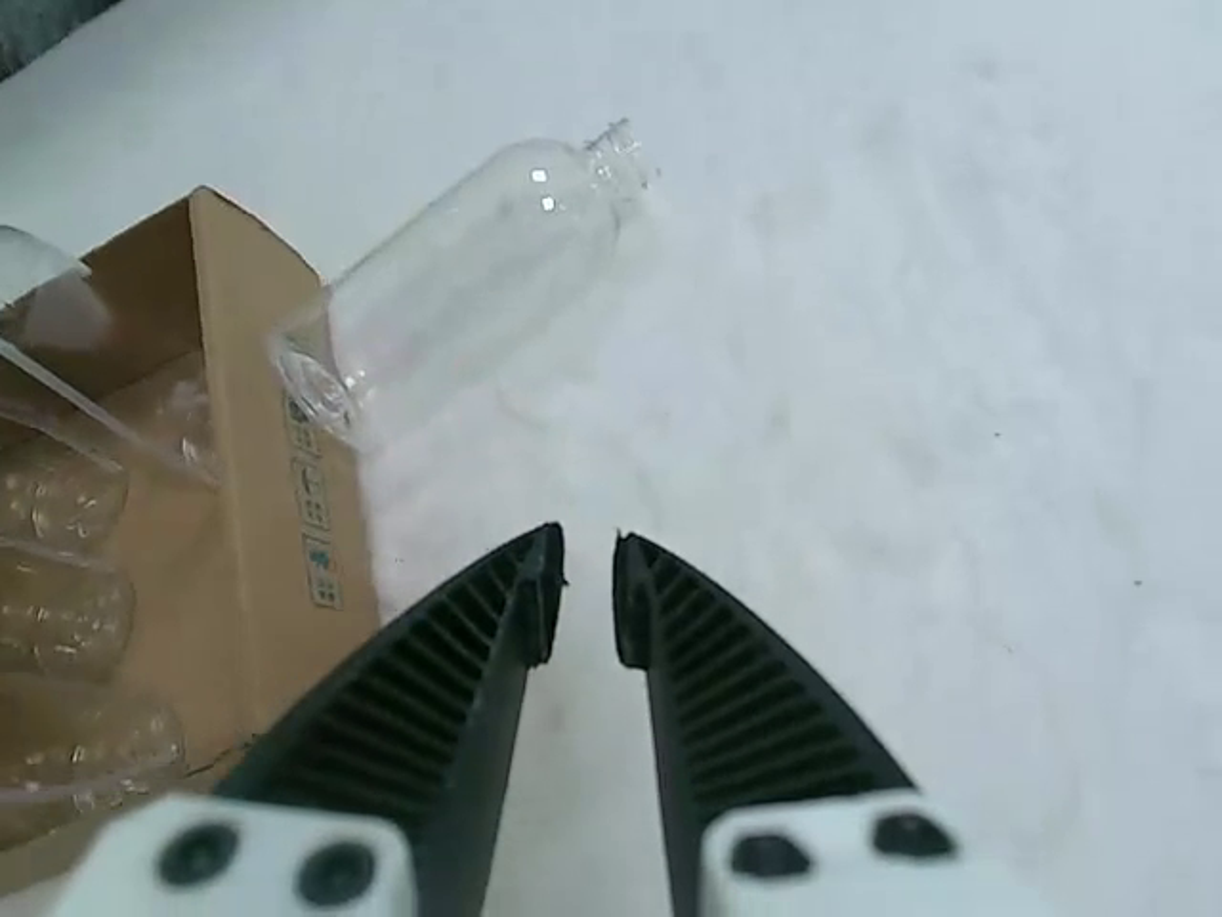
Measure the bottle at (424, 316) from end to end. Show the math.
True size ~ 12.8 cm
Edge pixels: (306, 410), (637, 149)
Size in the image = sqrt((637 - 306)**2 + (410 - 149)**2) = 422 px
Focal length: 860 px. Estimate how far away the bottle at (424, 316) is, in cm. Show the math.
Depth = focal length * true size / size in the image = 860 * 12.8 / 422 = 26.1 cm
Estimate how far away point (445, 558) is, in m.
0.242
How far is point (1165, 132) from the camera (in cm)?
21.3
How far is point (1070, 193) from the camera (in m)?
0.216
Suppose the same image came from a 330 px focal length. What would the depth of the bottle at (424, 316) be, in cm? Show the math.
Depth = focal length * true size / size in the image = 330 * 12.8 / 422 = 10.0 cm
